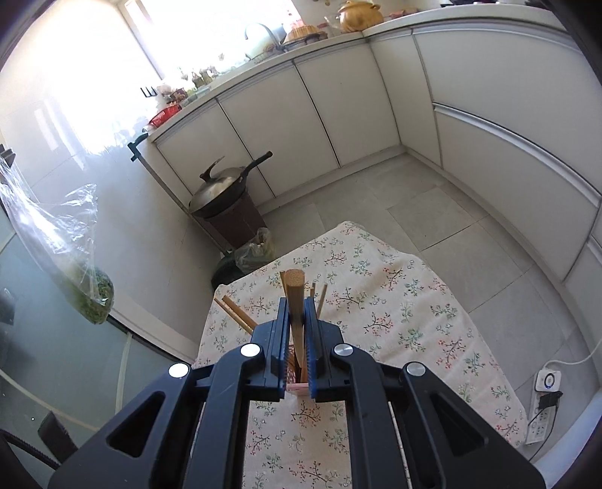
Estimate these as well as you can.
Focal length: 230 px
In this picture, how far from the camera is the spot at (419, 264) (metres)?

about 0.451 metres

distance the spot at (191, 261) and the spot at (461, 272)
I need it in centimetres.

about 108.4 centimetres

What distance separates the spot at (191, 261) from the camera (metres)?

about 0.974 metres

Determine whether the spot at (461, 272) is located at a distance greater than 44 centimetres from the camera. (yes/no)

yes

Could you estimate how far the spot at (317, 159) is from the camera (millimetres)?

about 1188 millimetres

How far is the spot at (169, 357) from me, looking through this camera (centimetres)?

about 50.2 centimetres

